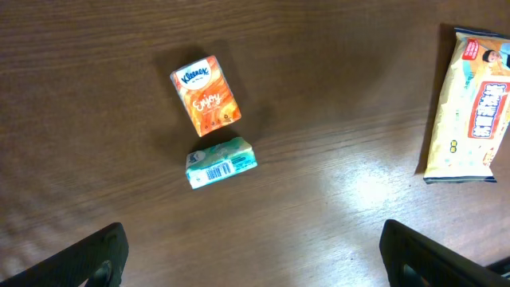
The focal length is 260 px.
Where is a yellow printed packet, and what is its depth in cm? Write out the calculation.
Location: (473, 115)
Endpoints: (460, 182), (489, 32)
Span in the image = √((489 - 460)² + (182 - 32)²) = 153 px
True span ≈ 22.3 cm
Depth = focal length · true span / span in the image = 260 · 22.3 / 153 = 37.9 cm
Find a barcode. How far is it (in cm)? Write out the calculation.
Location: (220, 171)
Endpoints: (207, 174), (229, 167)
Span in the image = √((229 - 207)² + (174 - 167)²) = 23 px
True span ≈ 2.4 cm
Depth = focal length · true span / span in the image = 260 · 2.4 / 23 = 27.1 cm
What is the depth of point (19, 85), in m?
0.262
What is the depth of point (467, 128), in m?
0.384
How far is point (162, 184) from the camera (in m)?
0.317
